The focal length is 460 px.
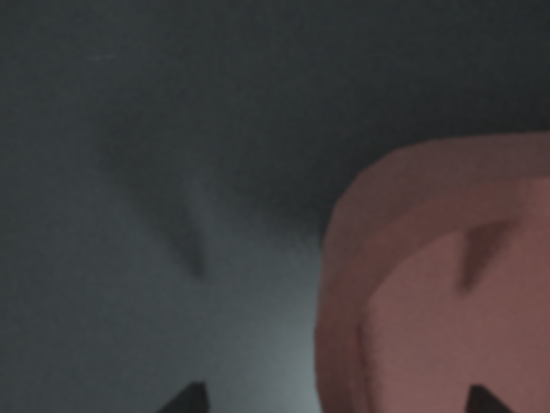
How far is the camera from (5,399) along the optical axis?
0.196 meters

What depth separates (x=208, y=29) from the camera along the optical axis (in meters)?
0.138

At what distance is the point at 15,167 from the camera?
0.523 feet

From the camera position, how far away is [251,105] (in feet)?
0.468

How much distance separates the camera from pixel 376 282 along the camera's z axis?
88mm

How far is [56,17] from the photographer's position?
0.142 meters

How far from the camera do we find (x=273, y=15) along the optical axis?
134 mm

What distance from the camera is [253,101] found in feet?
0.467

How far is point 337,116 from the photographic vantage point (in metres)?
0.140
